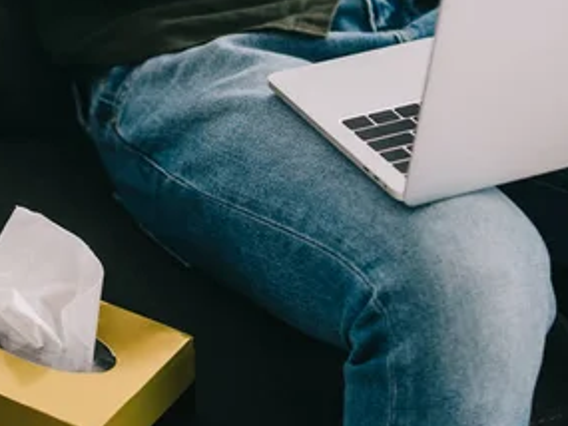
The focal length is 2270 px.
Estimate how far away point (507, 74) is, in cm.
148.6
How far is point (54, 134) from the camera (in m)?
2.01
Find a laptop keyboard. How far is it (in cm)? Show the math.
Position in the image: (387, 132)
Edges: (343, 118), (411, 144)
Size in pixels = √((411 − 343)² + (144 − 118)²) = 73 px
True size ≈ 5.3 cm
Distance = focal length × true size ÷ size in pixels = 2270 × 5.3 ÷ 73 = 164.8 cm
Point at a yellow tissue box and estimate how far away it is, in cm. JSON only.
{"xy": [48, 393], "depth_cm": 158.8}
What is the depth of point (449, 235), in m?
1.55
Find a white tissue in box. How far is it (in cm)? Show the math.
Position in the image: (40, 291)
Edges: (12, 212), (70, 369)
Size in pixels = √((70 − 12)² + (369 − 212)²) = 167 px
True size ≈ 12.1 cm
Distance = focal length × true size ÷ size in pixels = 2270 × 12.1 ÷ 167 = 164.5 cm
